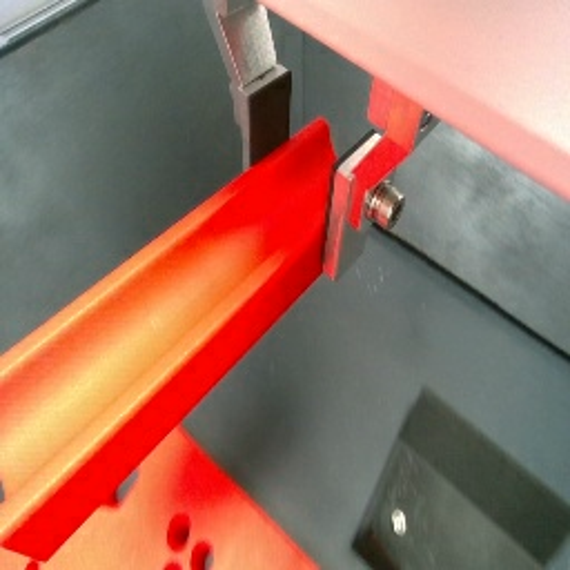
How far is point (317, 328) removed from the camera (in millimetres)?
345

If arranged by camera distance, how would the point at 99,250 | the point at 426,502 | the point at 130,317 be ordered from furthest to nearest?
the point at 99,250, the point at 426,502, the point at 130,317

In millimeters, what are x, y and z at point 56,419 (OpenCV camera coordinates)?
(-61, 27, 95)

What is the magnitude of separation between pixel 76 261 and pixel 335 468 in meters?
0.249

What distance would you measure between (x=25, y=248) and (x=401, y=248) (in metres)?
0.354

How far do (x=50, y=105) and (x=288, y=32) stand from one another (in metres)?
0.258

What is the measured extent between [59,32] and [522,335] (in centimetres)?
46.1

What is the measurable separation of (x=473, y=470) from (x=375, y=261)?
0.577 ft

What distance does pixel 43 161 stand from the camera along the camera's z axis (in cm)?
26.9

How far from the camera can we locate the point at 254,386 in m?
0.320

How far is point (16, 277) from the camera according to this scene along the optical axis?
0.858 feet

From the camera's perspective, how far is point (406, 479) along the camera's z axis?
27.9 centimetres

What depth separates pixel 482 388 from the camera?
0.319 m

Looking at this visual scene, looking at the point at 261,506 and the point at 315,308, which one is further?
the point at 315,308

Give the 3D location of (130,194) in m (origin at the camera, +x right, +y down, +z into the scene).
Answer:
(-0.131, -0.062, 0.307)

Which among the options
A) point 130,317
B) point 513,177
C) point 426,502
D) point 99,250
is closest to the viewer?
point 130,317

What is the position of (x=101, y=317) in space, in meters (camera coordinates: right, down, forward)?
(-0.052, 0.007, 0.103)

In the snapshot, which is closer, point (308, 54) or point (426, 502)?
point (426, 502)

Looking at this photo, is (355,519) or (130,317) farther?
(355,519)

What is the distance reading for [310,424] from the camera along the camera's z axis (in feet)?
1.001

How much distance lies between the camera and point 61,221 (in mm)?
278

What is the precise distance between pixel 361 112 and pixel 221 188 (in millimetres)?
170

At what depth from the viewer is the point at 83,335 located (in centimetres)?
10.0
